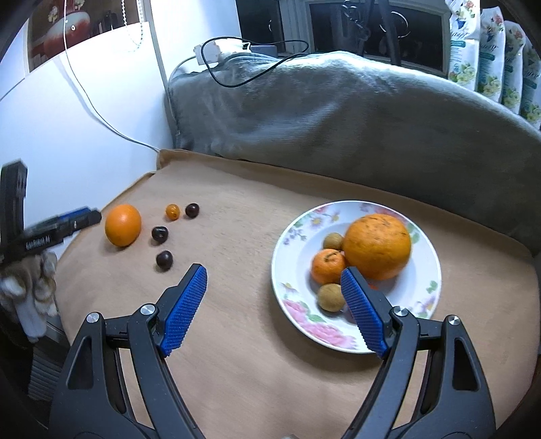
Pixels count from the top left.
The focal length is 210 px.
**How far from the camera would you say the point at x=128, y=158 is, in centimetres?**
It's roughly 38.3cm from the lens.

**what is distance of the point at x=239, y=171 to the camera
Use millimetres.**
Estimated at 378mm.

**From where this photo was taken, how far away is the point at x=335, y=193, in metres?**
Somewhere near 0.292m.

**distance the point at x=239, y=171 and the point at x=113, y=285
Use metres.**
Looks like 0.294m.

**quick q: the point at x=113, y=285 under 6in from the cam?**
Nope

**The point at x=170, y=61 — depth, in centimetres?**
The point at x=170, y=61 sits about 35.8cm away.

